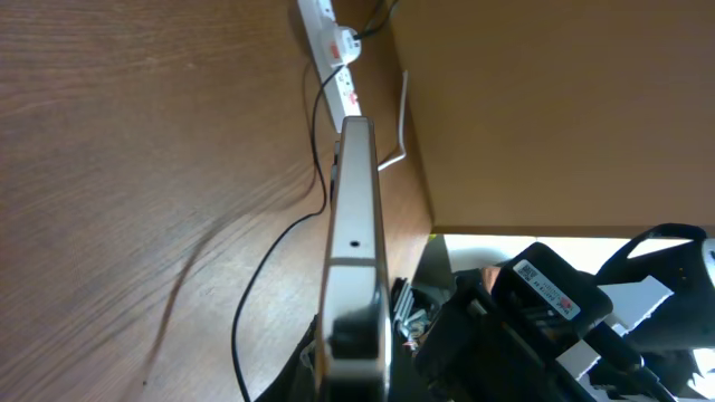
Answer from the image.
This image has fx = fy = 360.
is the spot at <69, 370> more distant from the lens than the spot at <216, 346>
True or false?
False.
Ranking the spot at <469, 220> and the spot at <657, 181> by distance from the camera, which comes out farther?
The spot at <469, 220> sits farther back.
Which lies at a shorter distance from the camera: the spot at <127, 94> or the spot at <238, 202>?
The spot at <127, 94>, by the look of it.
